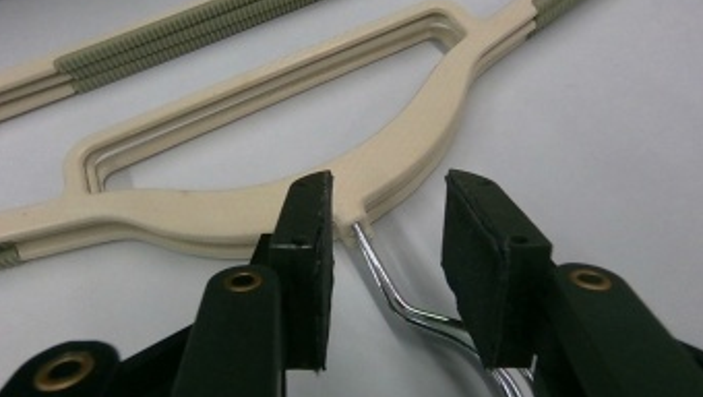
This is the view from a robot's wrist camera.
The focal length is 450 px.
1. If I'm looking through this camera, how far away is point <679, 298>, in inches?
4.8 inches
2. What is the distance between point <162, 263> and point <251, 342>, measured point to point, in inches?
3.8 inches
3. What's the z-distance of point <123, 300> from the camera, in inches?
5.4 inches
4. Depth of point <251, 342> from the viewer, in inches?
2.3 inches
